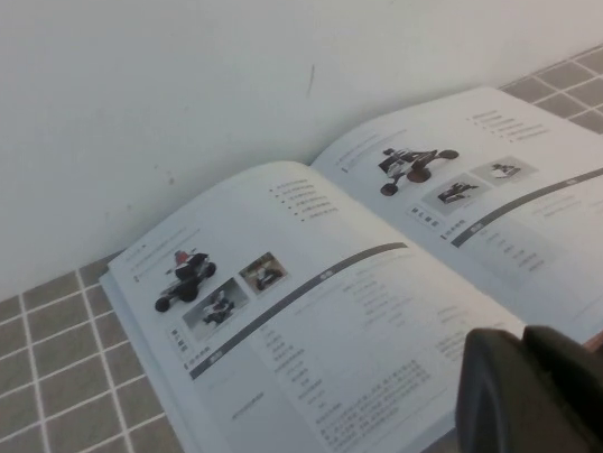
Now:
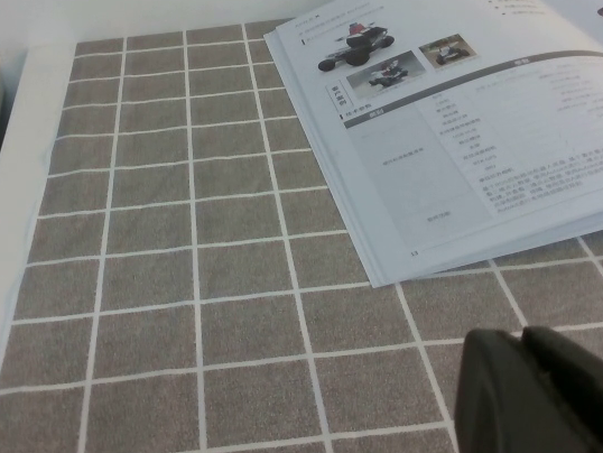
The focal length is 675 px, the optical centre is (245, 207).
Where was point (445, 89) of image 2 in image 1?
[268, 319]
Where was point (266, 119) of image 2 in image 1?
[117, 387]
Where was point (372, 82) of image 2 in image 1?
[206, 319]
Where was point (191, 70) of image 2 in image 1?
[34, 343]
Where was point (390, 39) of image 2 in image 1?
[213, 266]
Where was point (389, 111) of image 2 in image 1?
[226, 352]
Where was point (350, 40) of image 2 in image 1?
[178, 272]
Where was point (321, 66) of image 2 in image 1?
[157, 307]
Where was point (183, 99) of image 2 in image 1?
[31, 385]
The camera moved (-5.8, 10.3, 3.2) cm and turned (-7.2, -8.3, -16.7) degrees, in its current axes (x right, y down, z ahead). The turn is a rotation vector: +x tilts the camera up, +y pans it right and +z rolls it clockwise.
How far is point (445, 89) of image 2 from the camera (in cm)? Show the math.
Match in image 1: (268, 319)
Lens distortion: small
With the camera's turn undone = (268, 319) rotated by (7.2, 8.3, 16.7) degrees = (344, 251)
Disparity in y = 251 - 89 = 162 px
Pixels from centre = 251 - 207 = 44 px
Depth = (focal length × move down - pixels from centre × move ahead) / disparity = (675 × 10.3 - 44 × 3.2) / 162 = (6952.5 - 140.8) / 162 = 6811.7 / 162 = 42.0 cm
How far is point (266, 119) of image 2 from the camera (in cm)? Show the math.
Match in image 1: (117, 387)
Lens distortion: small
With the camera's turn undone = (117, 387) rotated by (7.2, 8.3, 16.7) degrees = (185, 269)
Disparity in y = 269 - 119 = 150 px
Pixels from centre = 269 - 207 = 62 px
Depth = (focal length × move down - pixels from centre × move ahead) / disparity = (675 × 10.3 - 62 × 3.2) / 150 = (6952.5 - 198.4) / 150 = 6754.1 / 150 = 45.0 cm
